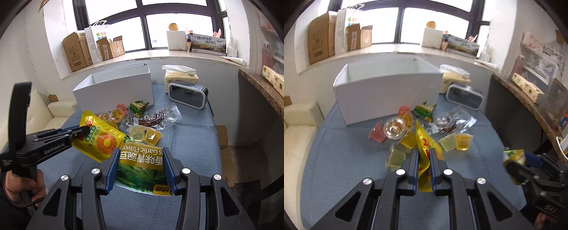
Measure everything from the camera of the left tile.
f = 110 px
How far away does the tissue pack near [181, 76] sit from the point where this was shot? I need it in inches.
Its depth is about 14.4 inches.
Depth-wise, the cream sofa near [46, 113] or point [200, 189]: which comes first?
Point [200, 189], by the look of it.
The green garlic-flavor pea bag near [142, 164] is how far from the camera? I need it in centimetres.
It's roughly 10.2 centimetres from the lens.
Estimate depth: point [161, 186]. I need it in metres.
Depth: 0.091 metres.
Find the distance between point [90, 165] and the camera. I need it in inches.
I'd estimate 9.3 inches.
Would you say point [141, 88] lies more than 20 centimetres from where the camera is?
Yep
